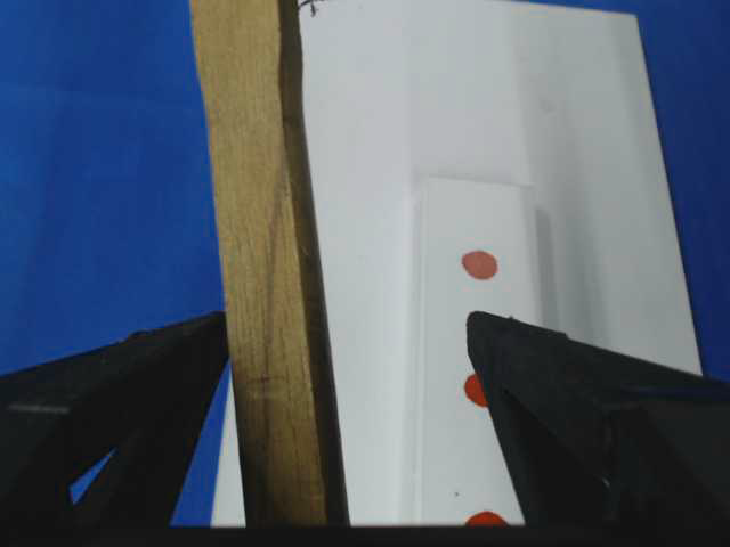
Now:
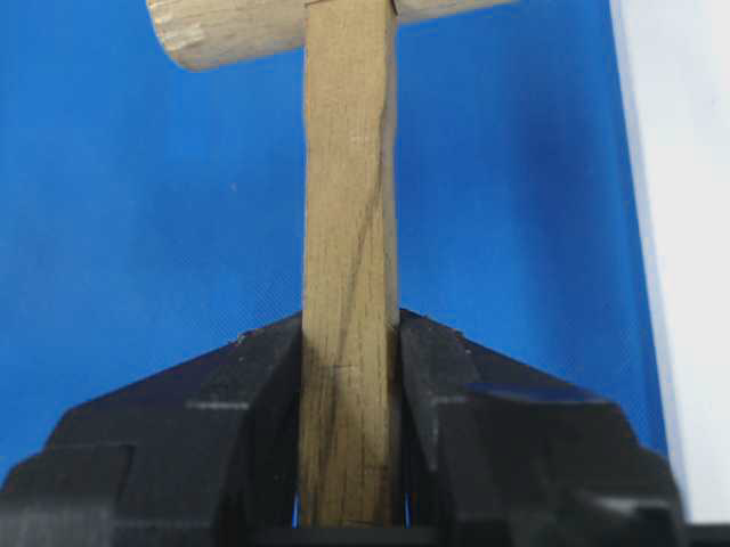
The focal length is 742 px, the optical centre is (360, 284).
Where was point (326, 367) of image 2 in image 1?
moved
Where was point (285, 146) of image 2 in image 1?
out of view
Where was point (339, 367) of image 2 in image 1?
moved
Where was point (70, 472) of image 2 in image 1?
on the gripper
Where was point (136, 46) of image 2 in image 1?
out of view
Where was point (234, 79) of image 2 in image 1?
out of view
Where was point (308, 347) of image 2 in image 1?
moved
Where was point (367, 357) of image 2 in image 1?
moved
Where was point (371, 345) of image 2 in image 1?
moved
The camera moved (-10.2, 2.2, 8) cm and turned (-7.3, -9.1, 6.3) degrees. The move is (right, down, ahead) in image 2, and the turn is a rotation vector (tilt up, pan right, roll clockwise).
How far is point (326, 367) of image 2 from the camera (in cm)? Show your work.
In image 1: it moved, so can't triangulate
Depth by eye ≈ 13.0 cm
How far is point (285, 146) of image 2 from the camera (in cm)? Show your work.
In image 1: out of view, so can't triangulate
Depth by eye ≈ 30.0 cm
